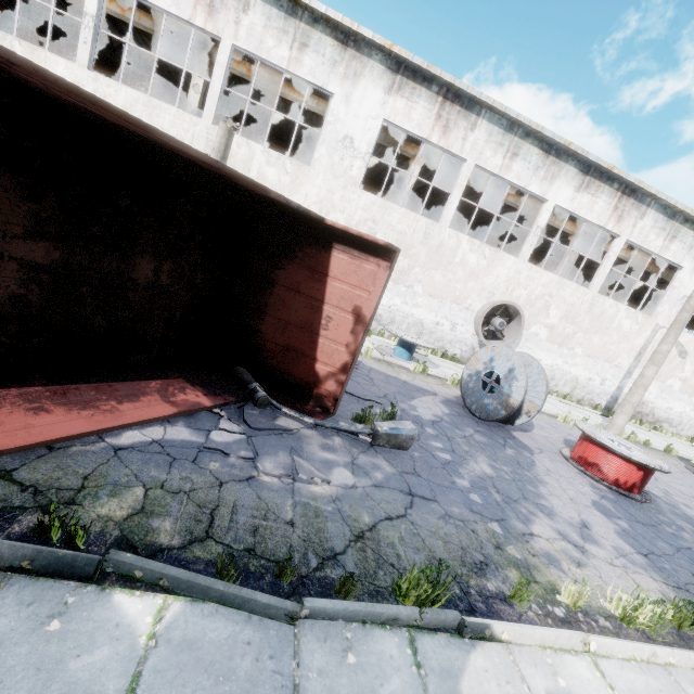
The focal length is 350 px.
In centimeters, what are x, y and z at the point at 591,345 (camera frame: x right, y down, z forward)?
(1216, -8, 1725)

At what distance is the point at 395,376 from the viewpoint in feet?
34.2

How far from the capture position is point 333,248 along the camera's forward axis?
558cm

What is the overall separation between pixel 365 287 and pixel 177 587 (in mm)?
4408

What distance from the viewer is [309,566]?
3.22 metres

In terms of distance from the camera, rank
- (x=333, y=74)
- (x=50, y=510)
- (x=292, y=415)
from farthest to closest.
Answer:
(x=333, y=74) → (x=292, y=415) → (x=50, y=510)

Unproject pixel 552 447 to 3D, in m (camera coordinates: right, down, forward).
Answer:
(5.64, 2.75, 9.52)

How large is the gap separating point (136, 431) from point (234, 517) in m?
1.68

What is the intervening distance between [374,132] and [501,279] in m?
8.17

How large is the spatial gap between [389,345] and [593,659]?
38.9 feet

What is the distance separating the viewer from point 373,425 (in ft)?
19.2

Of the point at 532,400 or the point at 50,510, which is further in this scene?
the point at 532,400

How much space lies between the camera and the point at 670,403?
19.0 meters

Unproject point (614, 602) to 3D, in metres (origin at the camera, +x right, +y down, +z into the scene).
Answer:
(3.18, 3.04, 4.12)

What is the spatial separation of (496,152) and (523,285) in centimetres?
575

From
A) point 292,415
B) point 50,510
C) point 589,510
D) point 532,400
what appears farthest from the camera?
point 532,400

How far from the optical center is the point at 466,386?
1002cm

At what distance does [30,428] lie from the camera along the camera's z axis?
338 centimetres

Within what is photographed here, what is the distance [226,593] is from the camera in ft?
8.52

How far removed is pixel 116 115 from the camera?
2697 millimetres

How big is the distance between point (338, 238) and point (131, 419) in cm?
382

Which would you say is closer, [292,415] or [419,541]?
[419,541]

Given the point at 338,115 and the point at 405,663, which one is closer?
the point at 405,663
